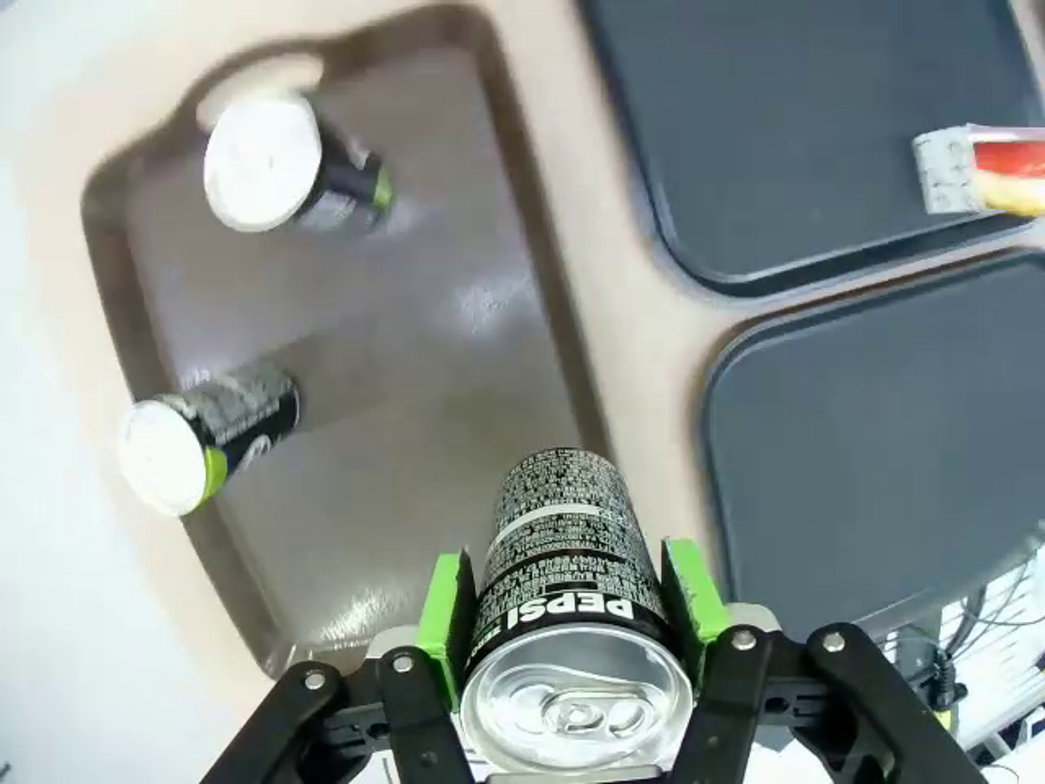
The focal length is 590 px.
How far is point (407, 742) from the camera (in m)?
0.084
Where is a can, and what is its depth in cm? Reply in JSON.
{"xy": [575, 678], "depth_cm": 11.2}
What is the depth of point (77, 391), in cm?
35.0
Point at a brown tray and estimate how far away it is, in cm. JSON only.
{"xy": [426, 338], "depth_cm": 33.5}
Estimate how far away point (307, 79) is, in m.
0.294
